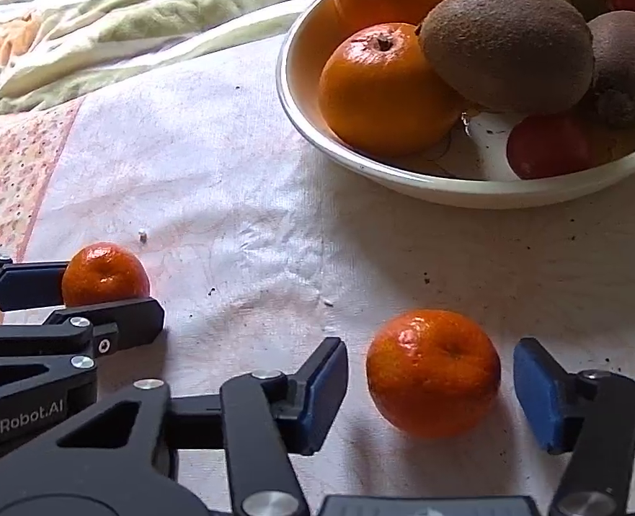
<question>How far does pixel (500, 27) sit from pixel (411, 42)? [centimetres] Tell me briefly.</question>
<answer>The segment joining pixel (411, 42) and pixel (500, 27) has a length of 4.4 centimetres.</answer>
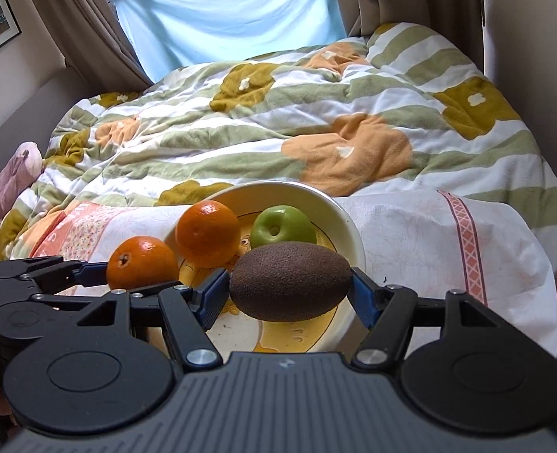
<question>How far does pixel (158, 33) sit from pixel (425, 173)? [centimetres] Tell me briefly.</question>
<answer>The segment joining pixel (425, 173) and pixel (158, 33) has a length of 155.0 centimetres.</answer>
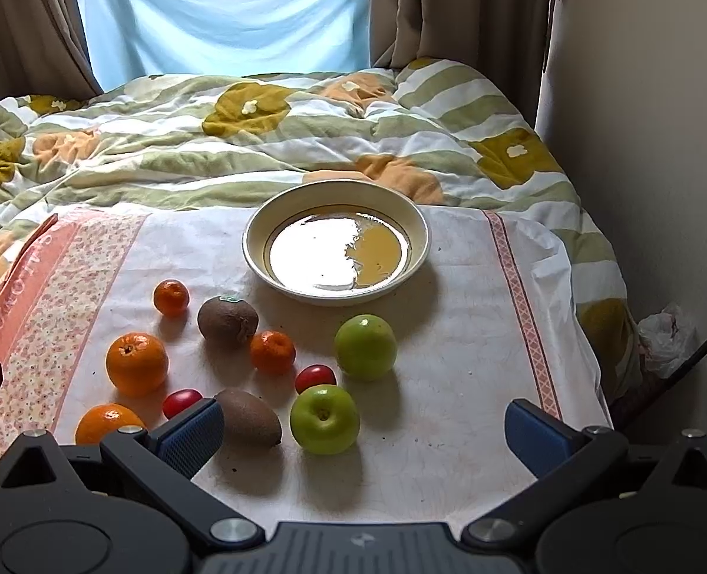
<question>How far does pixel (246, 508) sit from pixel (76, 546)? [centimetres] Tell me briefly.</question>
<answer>The segment joining pixel (76, 546) and pixel (246, 508) has a length of 29.0 centimetres.</answer>
